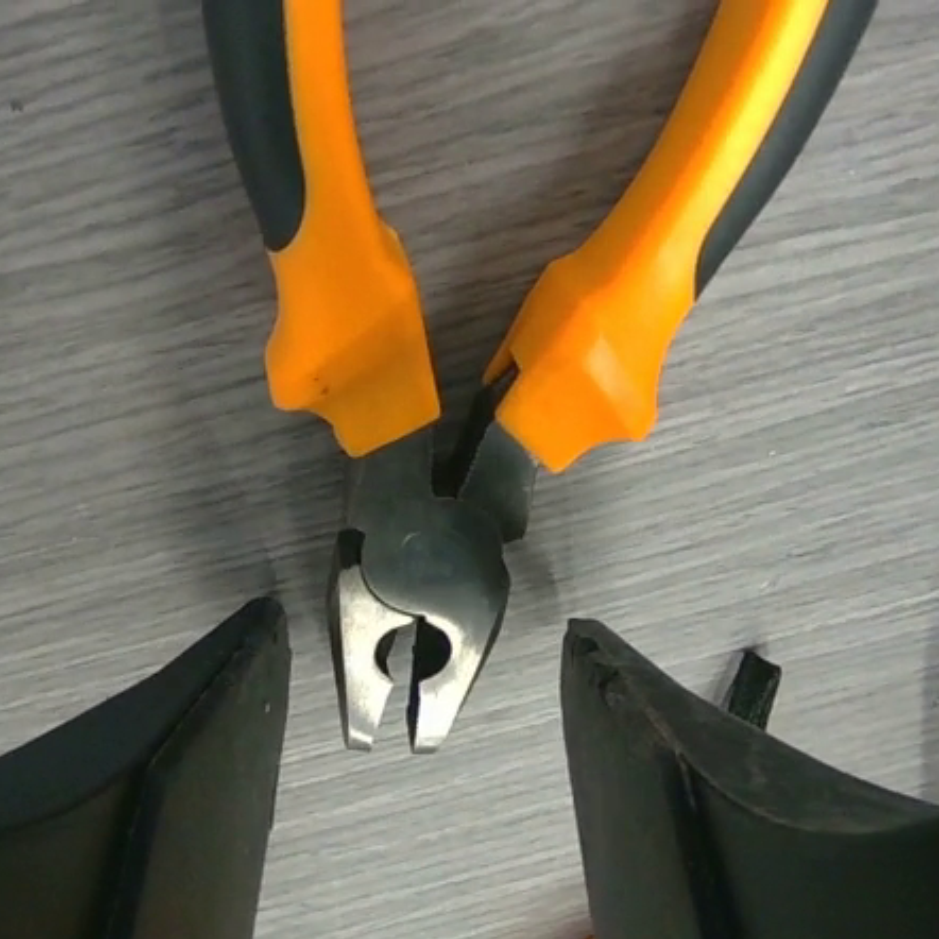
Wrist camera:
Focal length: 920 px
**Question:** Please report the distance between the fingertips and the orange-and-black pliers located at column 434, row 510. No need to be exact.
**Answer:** 0.03 meters

